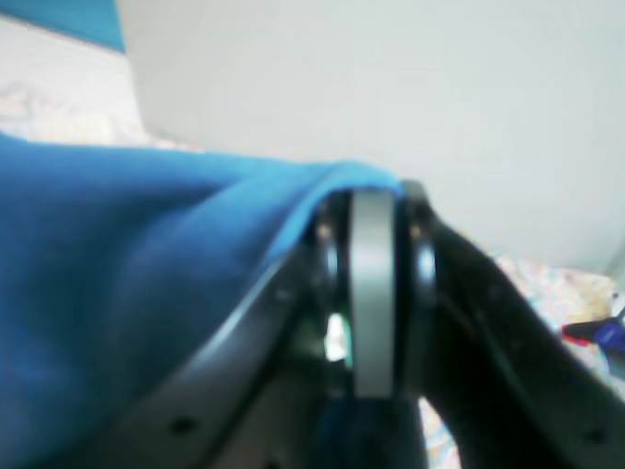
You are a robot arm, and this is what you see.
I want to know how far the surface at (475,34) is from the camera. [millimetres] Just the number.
492

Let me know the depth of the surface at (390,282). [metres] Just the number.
0.095

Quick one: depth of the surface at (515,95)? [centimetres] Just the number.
51.0

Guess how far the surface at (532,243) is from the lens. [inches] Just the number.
24.0

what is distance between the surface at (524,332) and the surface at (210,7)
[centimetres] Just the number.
60.9

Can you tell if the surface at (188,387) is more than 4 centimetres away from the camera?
Yes

